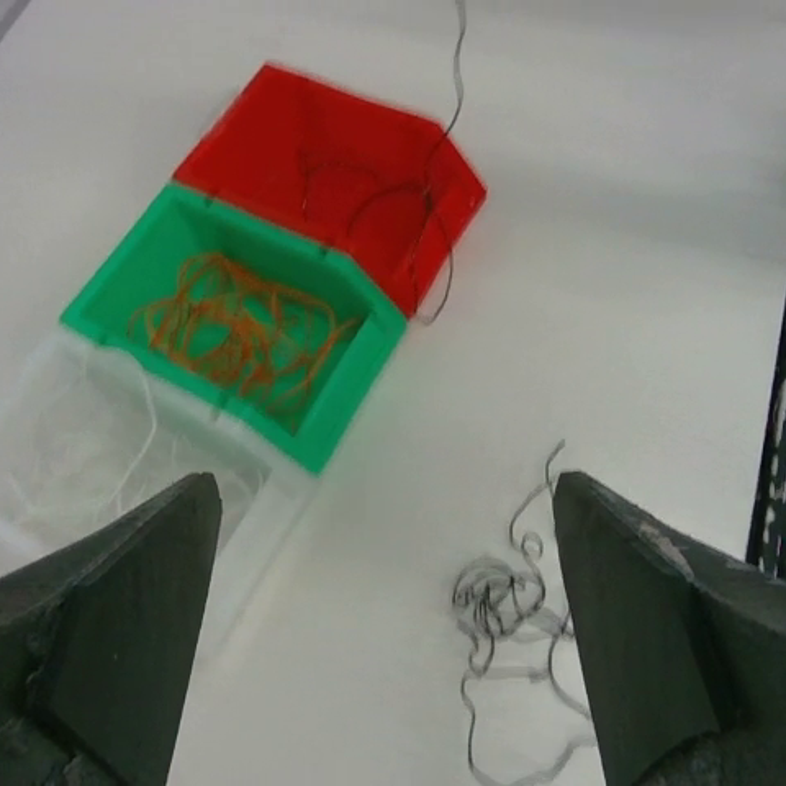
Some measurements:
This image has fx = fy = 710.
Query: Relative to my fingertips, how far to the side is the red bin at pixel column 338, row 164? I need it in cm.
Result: left by 3.9
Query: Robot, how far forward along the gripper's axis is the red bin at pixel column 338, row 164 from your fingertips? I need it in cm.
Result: 40.0
